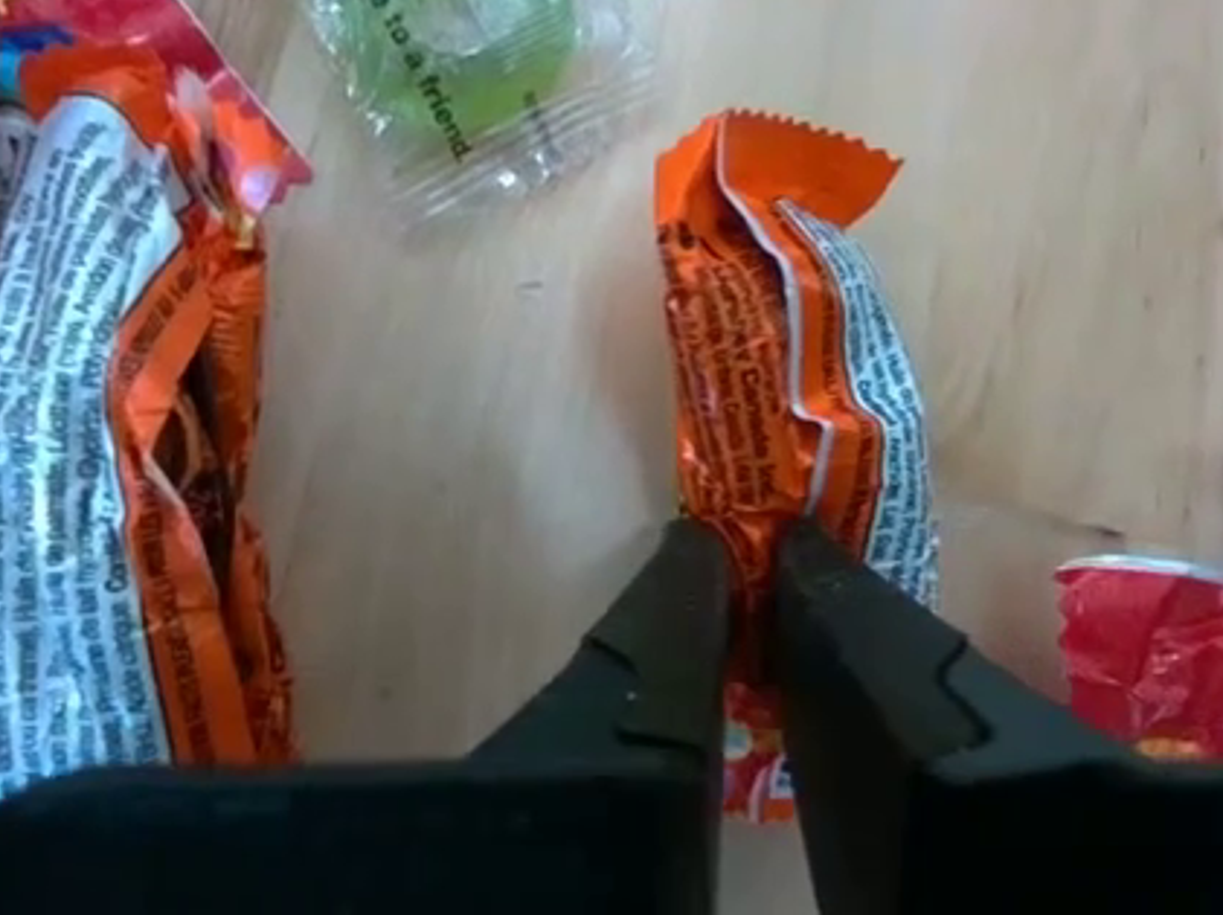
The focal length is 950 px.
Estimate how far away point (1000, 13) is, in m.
0.136
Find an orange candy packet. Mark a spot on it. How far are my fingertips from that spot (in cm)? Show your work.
Where the fingertips would meet: at (749, 565), depth ≈ 11.0 cm
Orange candy packet: at (800, 381), depth ≈ 10.3 cm
Ahead = object depth − fingertip depth = 10.3 − 11.0 = -0.7 cm
Right of the fingertips ≈ 0.5 cm
Down from the fingertips ≈ -2.1 cm
Straight-line distance = √(ahead² + right² + down²) = √((-0.7)² + 0.5² + (-2.1)²) = 2.3 cm
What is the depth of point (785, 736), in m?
0.089
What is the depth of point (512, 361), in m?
0.111
